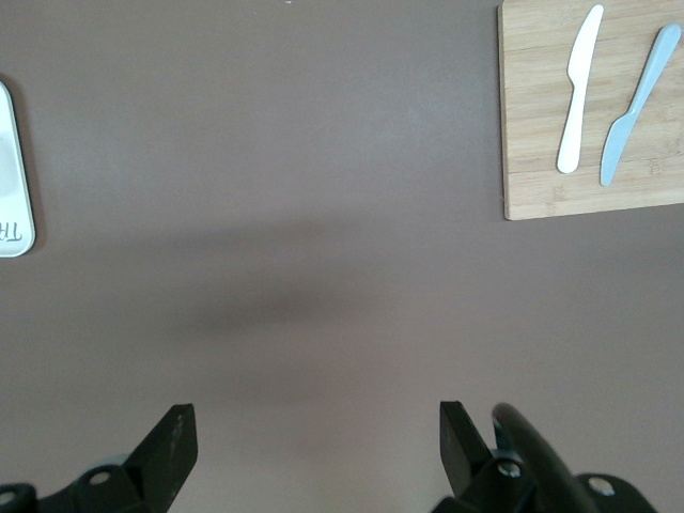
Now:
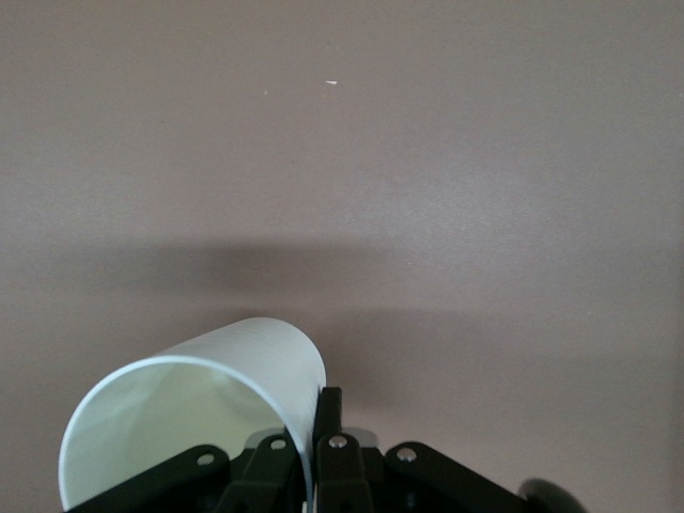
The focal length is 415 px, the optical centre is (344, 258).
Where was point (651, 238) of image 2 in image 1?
[466, 62]
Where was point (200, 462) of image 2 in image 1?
on the gripper
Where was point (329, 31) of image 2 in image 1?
out of view
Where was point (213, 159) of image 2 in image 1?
[236, 55]
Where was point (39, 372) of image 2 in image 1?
[168, 182]
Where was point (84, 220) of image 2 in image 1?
[176, 98]
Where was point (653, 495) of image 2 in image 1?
[480, 196]
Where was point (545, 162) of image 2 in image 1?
[407, 29]
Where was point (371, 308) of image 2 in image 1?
[329, 121]
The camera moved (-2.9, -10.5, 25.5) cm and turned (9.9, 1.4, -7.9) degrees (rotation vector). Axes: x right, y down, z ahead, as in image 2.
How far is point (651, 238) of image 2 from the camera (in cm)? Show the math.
Same point in image 1: (466, 62)
Lens distortion: small
With the camera's turn undone = (466, 62) rotated by (-9.9, -1.4, 7.9) degrees = (468, 161)
Parallax in x = 468 - 651 = -183 px
Pixels from centre = 468 - 344 = 124 px
Depth = (focal length · move right - pixels from centre · move ahead) / parallax = (415 · (-2.9) - 124 · 25.5) / (-183) = (-1203.5 - 3162) / (-183) = -4365.5 / (-183) = 23.9 cm
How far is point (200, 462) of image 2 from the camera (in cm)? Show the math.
Same point in image 1: it moves with the camera, so can't triangulate
Depth by eye ≈ 10.7 cm
